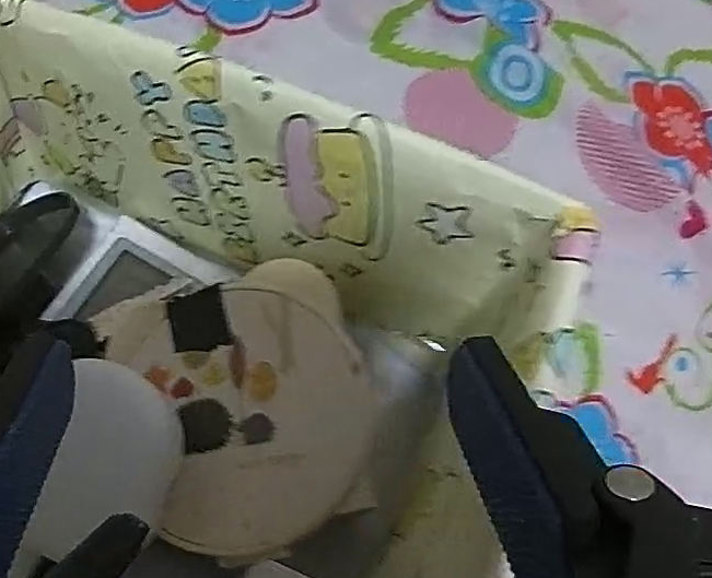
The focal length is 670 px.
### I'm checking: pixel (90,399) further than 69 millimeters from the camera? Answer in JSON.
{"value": true}

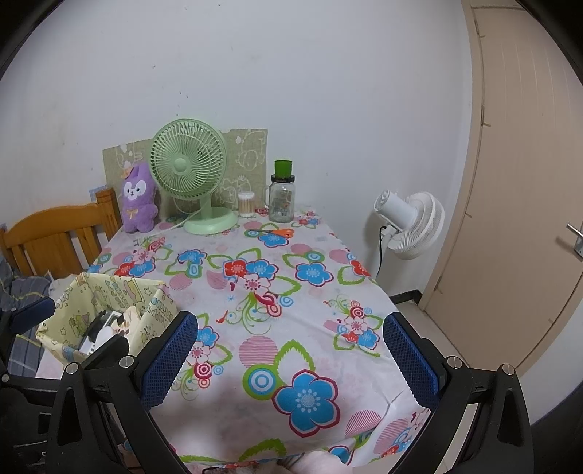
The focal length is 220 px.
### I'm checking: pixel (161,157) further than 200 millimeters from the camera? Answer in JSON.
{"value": true}

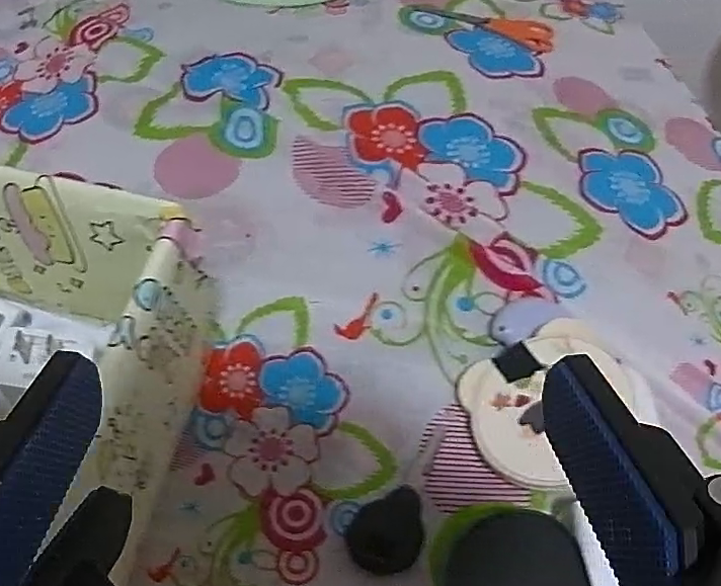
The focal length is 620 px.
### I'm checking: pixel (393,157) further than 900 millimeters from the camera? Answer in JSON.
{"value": false}

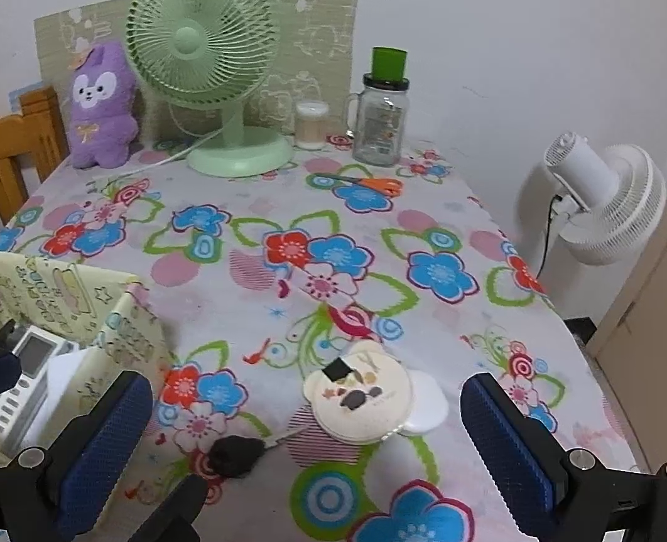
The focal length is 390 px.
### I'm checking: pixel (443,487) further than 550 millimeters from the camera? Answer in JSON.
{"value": false}

